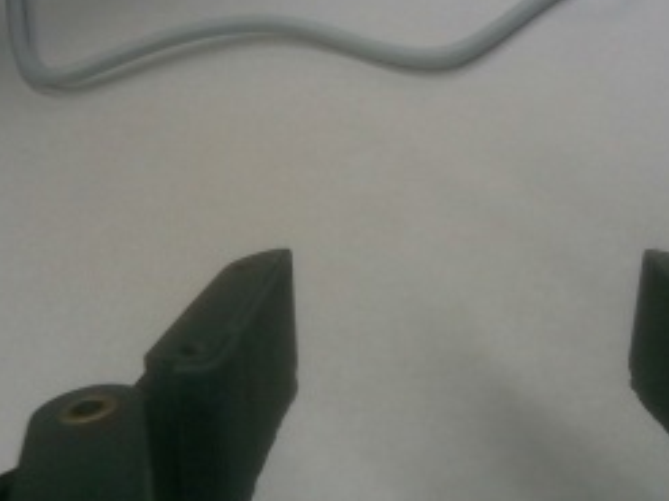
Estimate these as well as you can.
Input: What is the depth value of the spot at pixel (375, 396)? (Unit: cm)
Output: 15.8 centimetres
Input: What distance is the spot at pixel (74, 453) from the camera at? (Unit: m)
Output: 0.061 metres
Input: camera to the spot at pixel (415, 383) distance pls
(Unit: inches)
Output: 6.2 inches
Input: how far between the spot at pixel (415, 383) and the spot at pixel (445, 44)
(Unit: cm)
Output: 13.5 centimetres
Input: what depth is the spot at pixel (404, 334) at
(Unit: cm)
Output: 16.5 centimetres
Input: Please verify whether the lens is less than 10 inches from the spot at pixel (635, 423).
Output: yes
